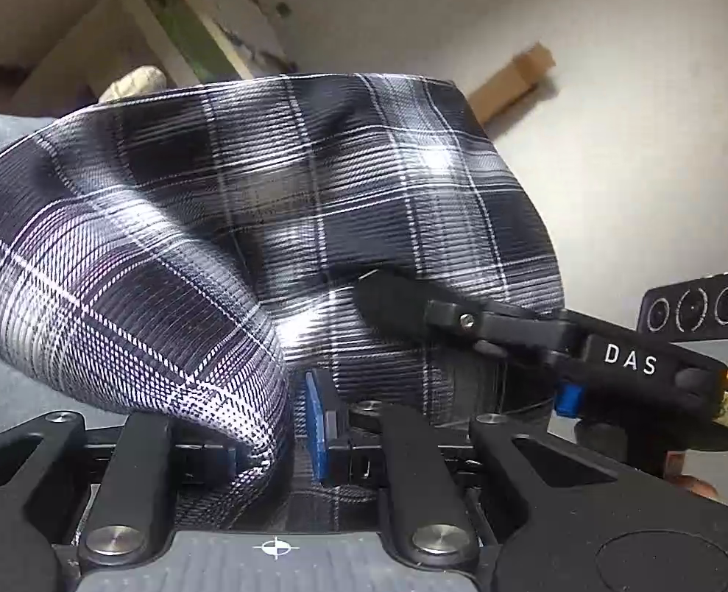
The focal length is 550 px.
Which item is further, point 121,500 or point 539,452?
point 539,452

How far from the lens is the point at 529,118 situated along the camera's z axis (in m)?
1.553

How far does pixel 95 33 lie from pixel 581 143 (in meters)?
1.530

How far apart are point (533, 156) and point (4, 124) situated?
4.701 ft

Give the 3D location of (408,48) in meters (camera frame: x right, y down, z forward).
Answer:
(0.156, -0.760, 1.564)

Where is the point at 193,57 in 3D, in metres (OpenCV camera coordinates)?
(-0.422, -0.605, 1.233)

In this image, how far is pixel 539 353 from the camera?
186mm

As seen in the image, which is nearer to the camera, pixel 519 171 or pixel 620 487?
pixel 620 487

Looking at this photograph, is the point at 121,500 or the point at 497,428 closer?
the point at 121,500

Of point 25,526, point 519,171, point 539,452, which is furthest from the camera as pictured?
point 519,171

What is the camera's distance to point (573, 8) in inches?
56.22

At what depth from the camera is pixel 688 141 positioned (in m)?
1.437

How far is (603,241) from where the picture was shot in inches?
62.19

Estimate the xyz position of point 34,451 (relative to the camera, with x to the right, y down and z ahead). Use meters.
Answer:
(-0.051, 0.026, 0.073)

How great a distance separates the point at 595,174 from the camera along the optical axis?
1.541m

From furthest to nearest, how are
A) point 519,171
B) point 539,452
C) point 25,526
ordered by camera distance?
1. point 519,171
2. point 539,452
3. point 25,526

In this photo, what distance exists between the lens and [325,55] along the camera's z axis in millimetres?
1597

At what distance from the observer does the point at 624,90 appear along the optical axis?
1.455 metres

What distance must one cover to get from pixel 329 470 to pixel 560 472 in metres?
0.043

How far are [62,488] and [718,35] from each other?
76.30 inches

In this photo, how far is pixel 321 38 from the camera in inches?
62.32

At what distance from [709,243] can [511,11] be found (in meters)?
0.958
